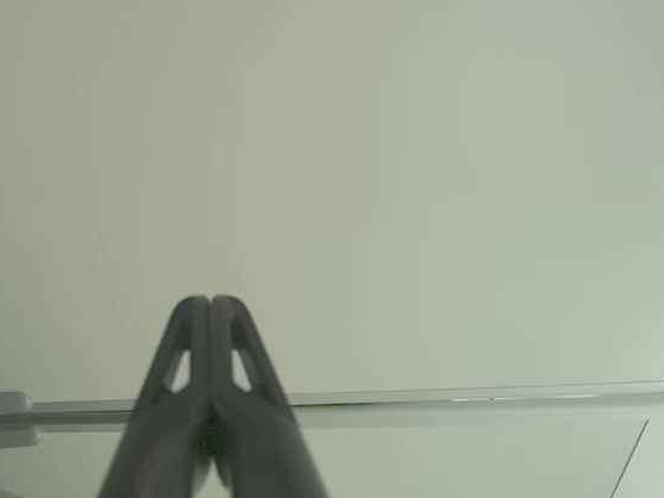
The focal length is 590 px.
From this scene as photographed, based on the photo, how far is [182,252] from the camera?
28.92 inches

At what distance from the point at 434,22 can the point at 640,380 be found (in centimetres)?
65.5

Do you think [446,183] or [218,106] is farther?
[446,183]

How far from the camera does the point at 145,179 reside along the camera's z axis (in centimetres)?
67.8

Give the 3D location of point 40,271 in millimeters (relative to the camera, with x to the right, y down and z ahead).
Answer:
(-376, 29, 713)

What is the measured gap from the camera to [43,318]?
749mm

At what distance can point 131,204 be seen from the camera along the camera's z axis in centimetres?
69.0

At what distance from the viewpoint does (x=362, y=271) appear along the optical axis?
79.6cm

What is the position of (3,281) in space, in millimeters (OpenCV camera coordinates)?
(-429, 41, 710)

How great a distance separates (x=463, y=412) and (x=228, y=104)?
1.971 ft

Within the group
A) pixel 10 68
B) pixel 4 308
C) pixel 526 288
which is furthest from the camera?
pixel 526 288

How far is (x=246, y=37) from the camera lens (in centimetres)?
62.3

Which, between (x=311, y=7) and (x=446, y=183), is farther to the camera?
(x=446, y=183)

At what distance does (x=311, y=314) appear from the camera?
81.7 cm

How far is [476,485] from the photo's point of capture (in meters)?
1.046

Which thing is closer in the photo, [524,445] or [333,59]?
[333,59]

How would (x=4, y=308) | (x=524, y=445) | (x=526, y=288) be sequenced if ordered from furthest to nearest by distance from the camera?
(x=524, y=445), (x=526, y=288), (x=4, y=308)

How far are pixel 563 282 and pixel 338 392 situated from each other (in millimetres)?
347

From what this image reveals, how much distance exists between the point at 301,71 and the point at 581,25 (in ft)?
0.990

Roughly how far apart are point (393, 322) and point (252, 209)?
0.267m

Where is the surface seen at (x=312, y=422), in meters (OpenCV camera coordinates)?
(-0.029, 0.265, 0.899)

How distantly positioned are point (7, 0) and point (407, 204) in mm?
505

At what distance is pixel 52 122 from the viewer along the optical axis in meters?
0.624
